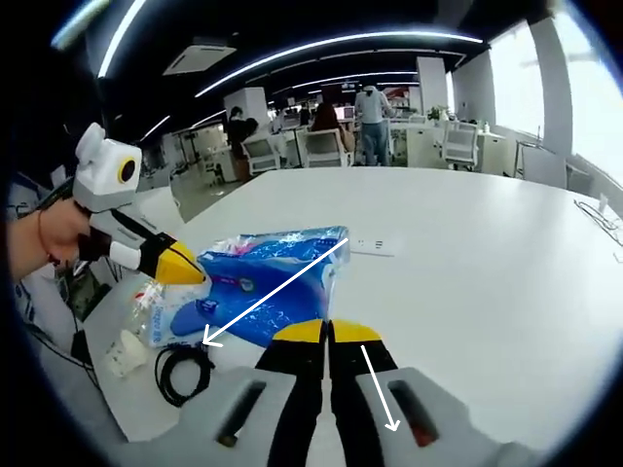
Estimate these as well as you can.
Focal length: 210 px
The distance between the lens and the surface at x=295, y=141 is 11.5 feet.
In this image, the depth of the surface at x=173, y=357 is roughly 0.7 feet.
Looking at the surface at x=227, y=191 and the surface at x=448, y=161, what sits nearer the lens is the surface at x=448, y=161.
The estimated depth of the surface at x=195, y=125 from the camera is 13.9 feet.
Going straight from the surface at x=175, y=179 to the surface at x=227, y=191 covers 5.9 feet.
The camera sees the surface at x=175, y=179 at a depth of 12.7 feet.
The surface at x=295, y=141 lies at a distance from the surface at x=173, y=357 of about 12.3 feet.
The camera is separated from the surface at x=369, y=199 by 2.0 feet.
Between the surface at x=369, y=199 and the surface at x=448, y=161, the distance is 7.6 feet.
